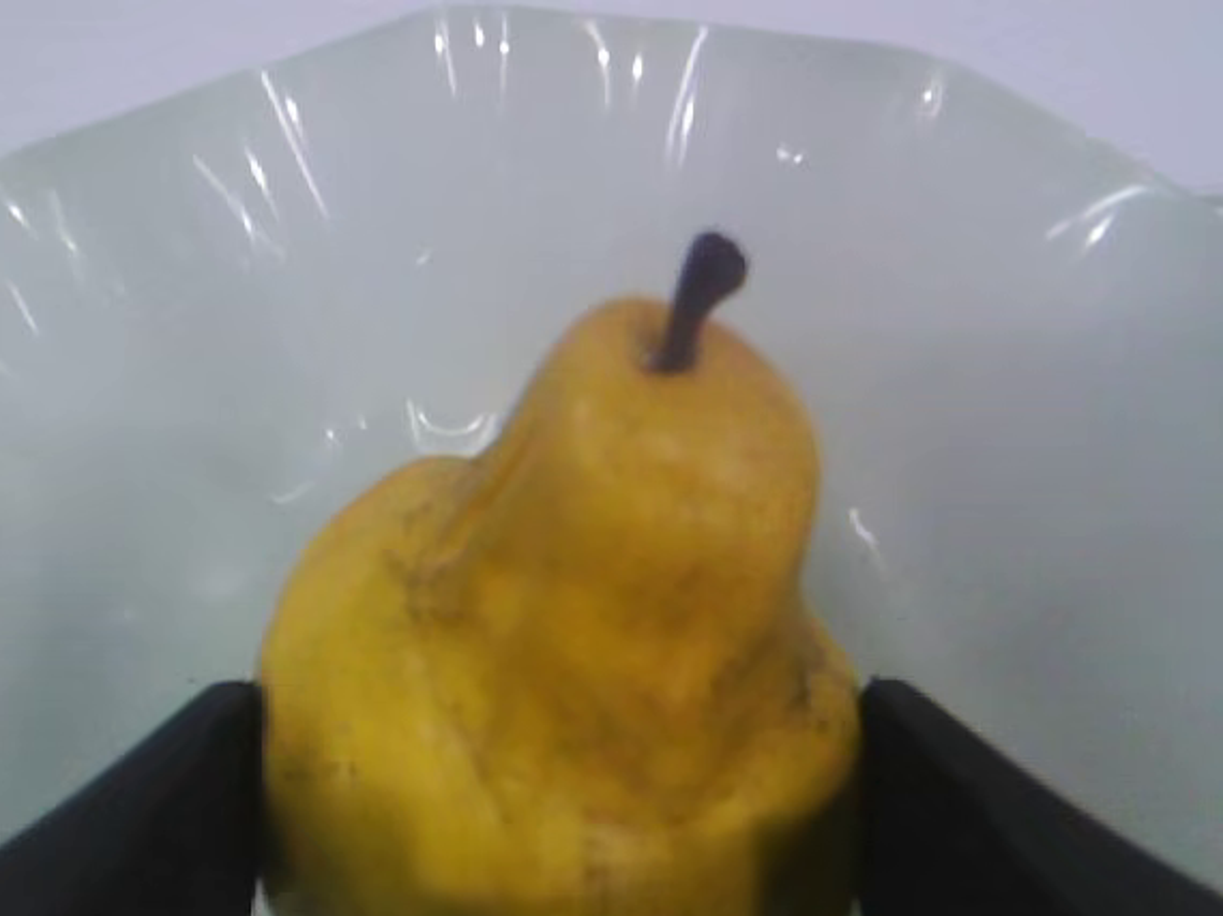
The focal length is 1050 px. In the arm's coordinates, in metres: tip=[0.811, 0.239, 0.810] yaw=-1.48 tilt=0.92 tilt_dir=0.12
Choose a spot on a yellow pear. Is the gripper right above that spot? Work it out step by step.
Yellow pear: pixel (558, 711)
Where the gripper would land: (558, 757)
Offset right in the image ≈ 0.000 m
Offset up in the image ≈ -0.006 m, ignoring height (the point only appears above the landing spot because of the viewpoint)
Image right, in the arm's axes = (cos(yaw), sin(yaw)) = (cos(-1.48), sin(-1.48)) = (0.091, -0.996)
Image up, in the arm's axes = (-sin(yaw), cos(yaw)) = (0.996, 0.091)
Move = offset right × image right + offset up × image up = 0.000 × (0.091, -0.996) + (-0.006) × (0.996, 0.091) = (-0.006, -0.001) m
Target = tip + move = (0.811, 0.239) + (-0.006, -0.001) = (0.805, 0.238) m
Distance to move = √((-0.006)² + (-0.001)²) = 0.006 m
Lined up (within 0.02 m)? 0.006 < 0.02, so yes
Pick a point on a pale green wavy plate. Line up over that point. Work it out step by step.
Pale green wavy plate: pixel (110, 387)
Where the gripper would land: (558, 757)
Offset right in the image ≈ -0.069 m
Offset up in the image ≈ 0.060 m
Image right, in the arm's axes = (cos(yaw), sin(yaw)) = (cos(-1.48), sin(-1.48)) = (0.091, -0.996)
Image up, in the arm's axes = (-sin(yaw), cos(yaw)) = (0.996, 0.091)
Move = offset right × image right + offset up × image up = -0.069 × (0.091, -0.996) + 0.060 × (0.996, 0.091) = (0.053, 0.074) m
Target = tip + move = (0.811, 0.239) + (0.053, 0.074) = (0.864, 0.313) m
Distance to move = √(0.053² + 0.074²) = 0.091 m
Lined up to begin with (within 0.02 m)? 0.091 ≥ 0.02, so no
